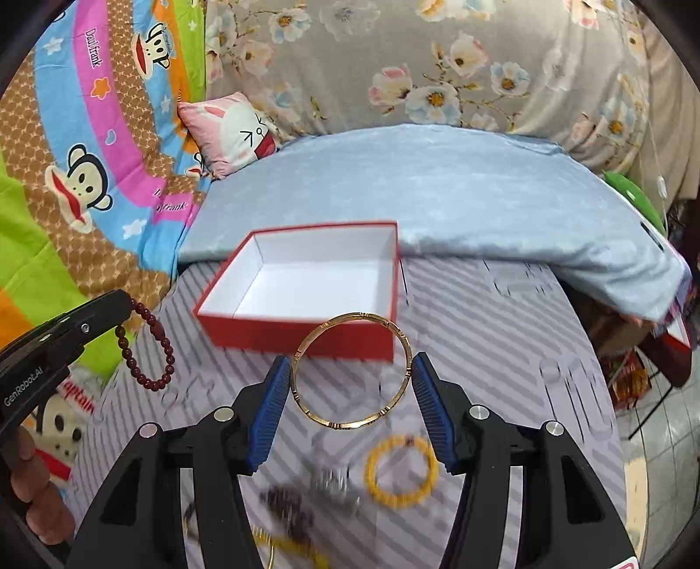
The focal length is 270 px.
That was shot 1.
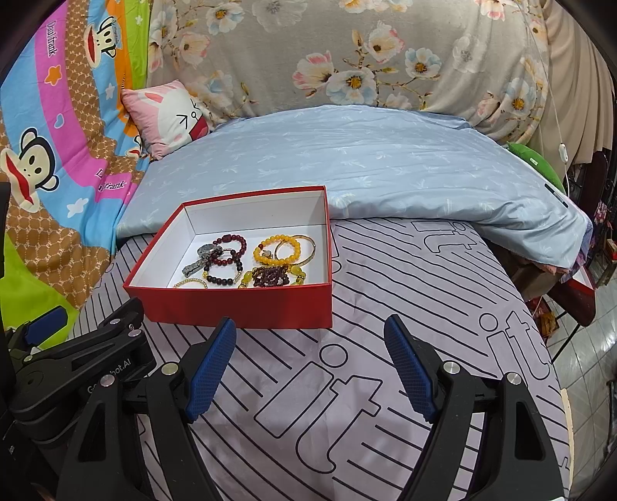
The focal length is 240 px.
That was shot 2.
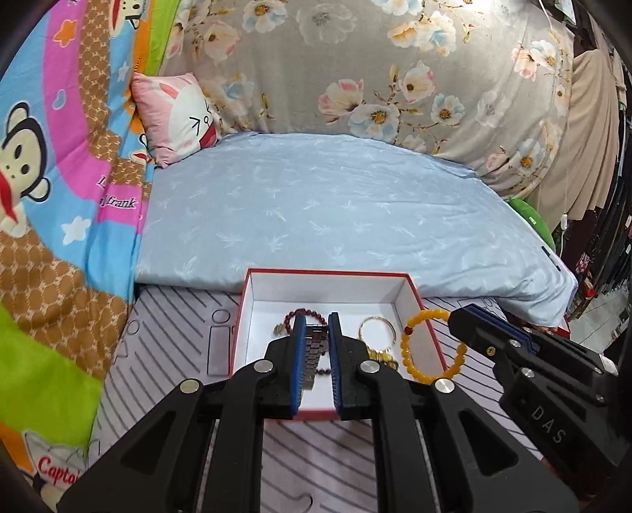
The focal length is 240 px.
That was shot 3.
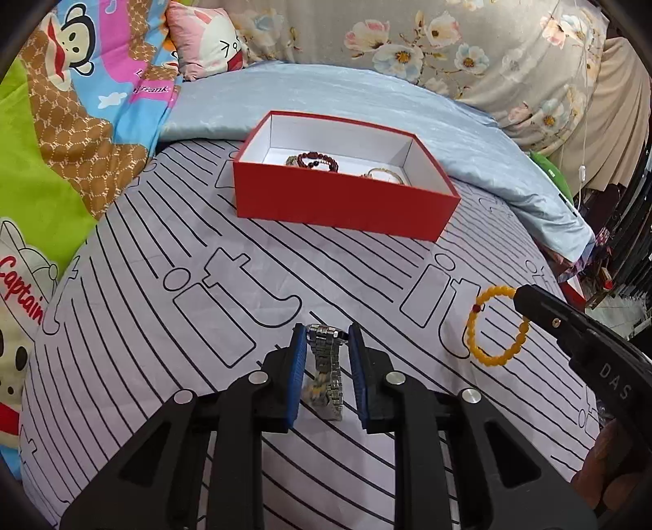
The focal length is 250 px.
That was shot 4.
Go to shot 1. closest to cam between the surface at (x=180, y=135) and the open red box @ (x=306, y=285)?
the open red box @ (x=306, y=285)
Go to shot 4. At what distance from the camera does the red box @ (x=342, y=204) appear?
0.235 metres
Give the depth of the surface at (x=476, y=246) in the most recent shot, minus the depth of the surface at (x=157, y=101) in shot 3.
-0.234 metres
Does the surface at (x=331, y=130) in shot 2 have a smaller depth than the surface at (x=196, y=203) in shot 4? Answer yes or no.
no
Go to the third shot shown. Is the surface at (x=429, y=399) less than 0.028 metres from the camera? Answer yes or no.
no
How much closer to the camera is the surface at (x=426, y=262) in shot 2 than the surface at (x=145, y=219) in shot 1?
0.182 metres
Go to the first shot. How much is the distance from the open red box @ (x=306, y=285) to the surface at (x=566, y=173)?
0.887 metres
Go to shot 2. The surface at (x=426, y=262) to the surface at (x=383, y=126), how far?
0.654 metres
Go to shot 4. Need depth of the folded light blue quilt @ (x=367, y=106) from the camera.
0.519 metres
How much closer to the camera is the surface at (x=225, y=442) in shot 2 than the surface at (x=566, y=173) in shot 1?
0.465 metres
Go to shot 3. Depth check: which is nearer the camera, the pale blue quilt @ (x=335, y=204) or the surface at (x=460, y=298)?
the surface at (x=460, y=298)
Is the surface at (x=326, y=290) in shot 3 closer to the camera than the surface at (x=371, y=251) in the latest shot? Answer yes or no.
no
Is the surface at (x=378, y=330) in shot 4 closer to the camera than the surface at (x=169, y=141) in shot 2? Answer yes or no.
yes
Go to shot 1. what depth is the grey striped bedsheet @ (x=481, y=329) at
0.285 metres
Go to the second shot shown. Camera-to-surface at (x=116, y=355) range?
0.073 metres
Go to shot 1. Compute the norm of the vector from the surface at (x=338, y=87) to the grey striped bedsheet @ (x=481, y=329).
1.022 metres
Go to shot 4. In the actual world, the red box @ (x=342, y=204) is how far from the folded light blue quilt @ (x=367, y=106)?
0.443 metres
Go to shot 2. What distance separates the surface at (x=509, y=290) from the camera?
0.231 metres
